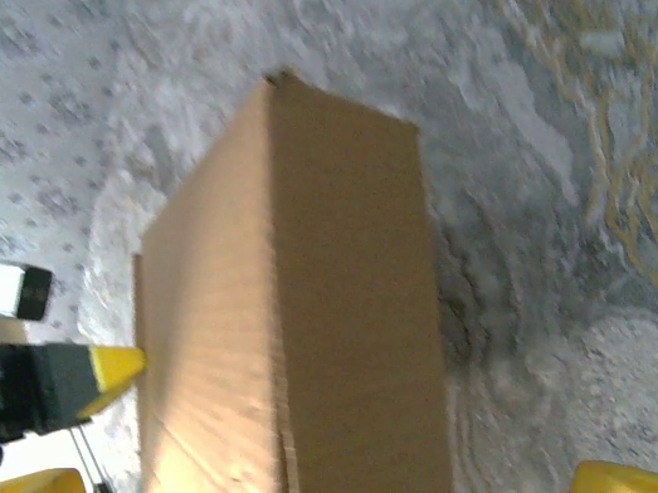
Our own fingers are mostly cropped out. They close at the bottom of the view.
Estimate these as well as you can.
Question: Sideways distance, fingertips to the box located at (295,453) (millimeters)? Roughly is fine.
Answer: left by 8mm

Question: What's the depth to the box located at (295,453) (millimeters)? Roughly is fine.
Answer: 112mm

